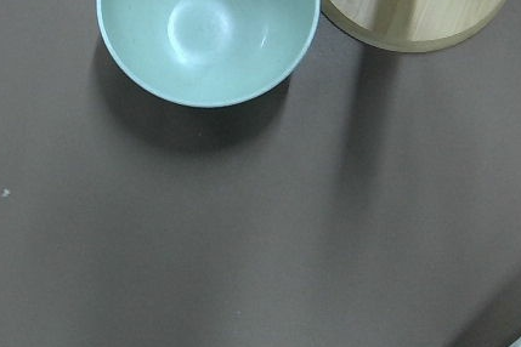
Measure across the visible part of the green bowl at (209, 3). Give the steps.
Physical size ≈ 13.2 cm
Opposite edges: (97, 2), (318, 2)
Size in the image = 318 − 97 = 221 px
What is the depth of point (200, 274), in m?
0.357
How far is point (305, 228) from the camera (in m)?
0.361
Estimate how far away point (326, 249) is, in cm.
35.7
